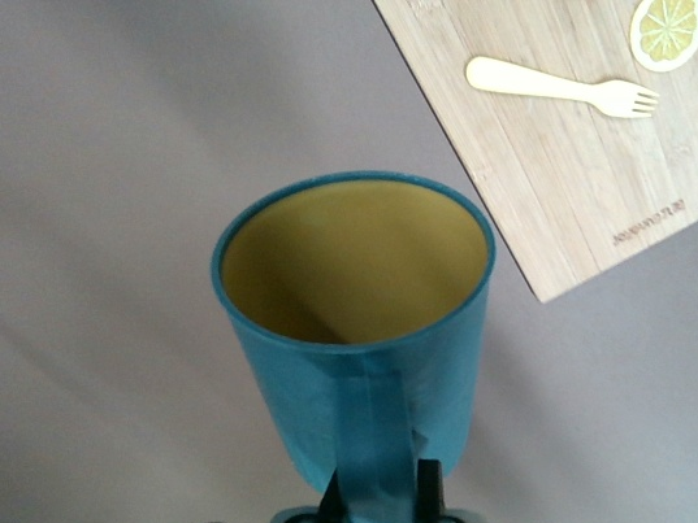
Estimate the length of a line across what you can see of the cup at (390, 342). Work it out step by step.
Real size: about 11.2 cm
Edges: (316, 179), (449, 472)
Apparent size = sqrt((449 - 316)^2 + (472 - 179)^2) = 322 px
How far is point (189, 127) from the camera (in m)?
0.41
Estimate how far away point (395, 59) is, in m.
0.40
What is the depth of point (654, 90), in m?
0.41
